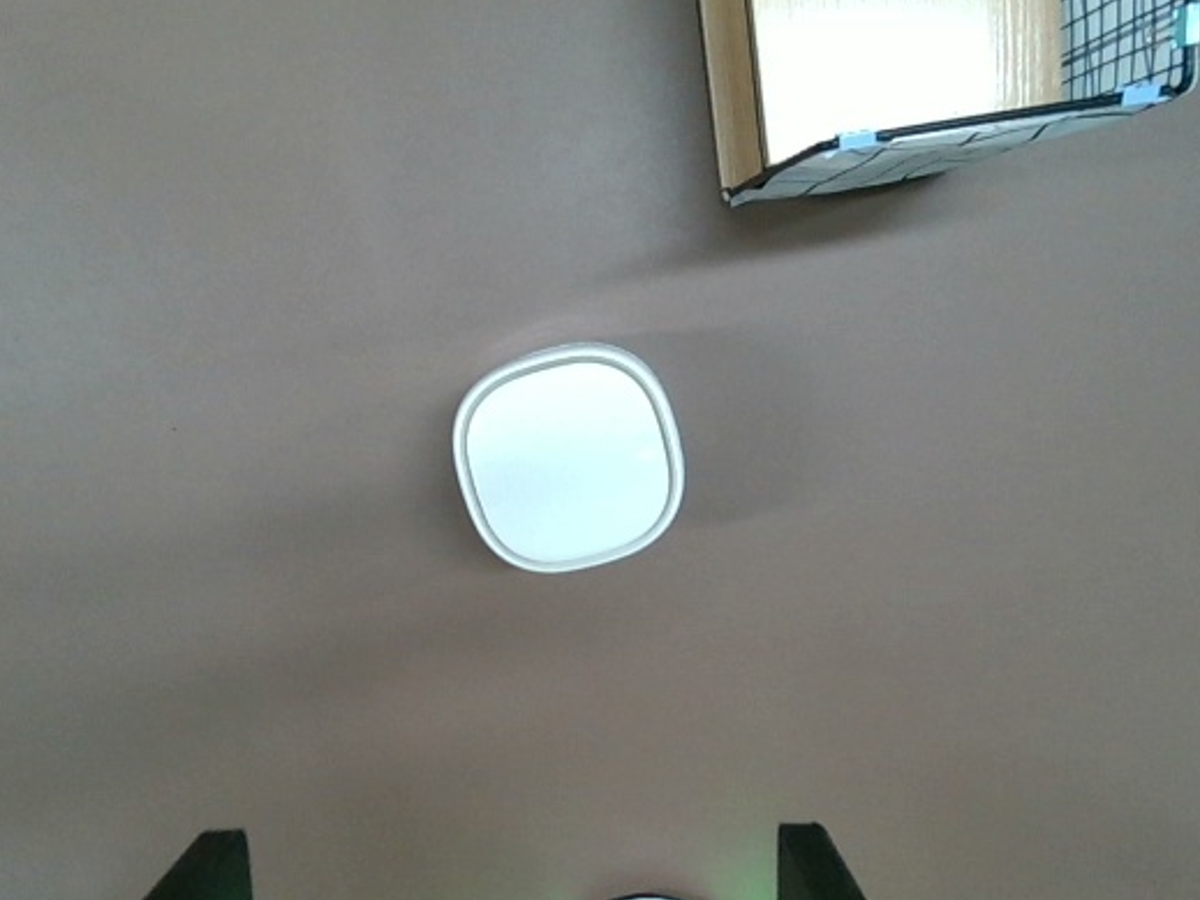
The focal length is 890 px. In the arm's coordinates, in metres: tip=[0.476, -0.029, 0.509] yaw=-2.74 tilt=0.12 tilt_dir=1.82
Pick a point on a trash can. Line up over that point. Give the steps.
Trash can: at (565, 456)
Where the gripper would land: (576, 440)
Error right in the picture ≈ -0.007 m
Error up in the picture ≈ -0.010 m
Picture right, in the arm's axes = (cos(yaw), sin(yaw)) = (cos(-2.74), sin(-2.74)) = (-0.920, -0.391)
Picture up, in the arm's axes = (-sin(yaw), cos(yaw)) = (0.391, -0.920)
Move = error right × picture right + error up × picture up = -0.007 × (-0.920, -0.391) + (-0.010) × (0.391, -0.920) = (0.003, 0.012) m
New position = tip + move = (0.476, -0.029) + (0.003, 0.012) = (0.479, -0.017) m
Length of the move = √(0.003² + 0.012²) = 0.012 m
Lined up to begin with (within 0.02 m)? 0.012 < 0.02, so yes
